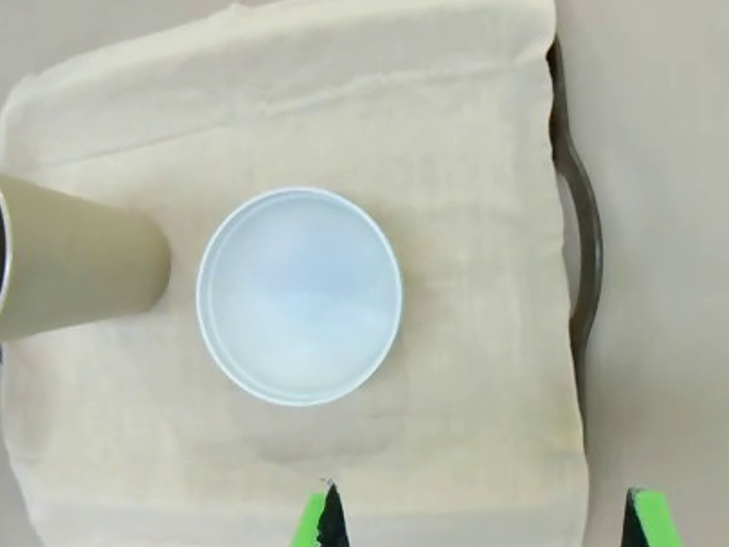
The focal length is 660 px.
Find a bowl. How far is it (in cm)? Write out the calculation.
Position in the image: (299, 295)
Edges: (299, 189), (299, 405)
Apparent size = 405 - 189 = 216 px
Physical size ≈ 12.0 cm
Distance = focal length * physical size / apparent size = 660 * 12.0 / 216 = 36.7 cm
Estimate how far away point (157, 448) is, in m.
0.405
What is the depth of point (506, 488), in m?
0.377
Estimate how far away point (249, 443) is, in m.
0.399
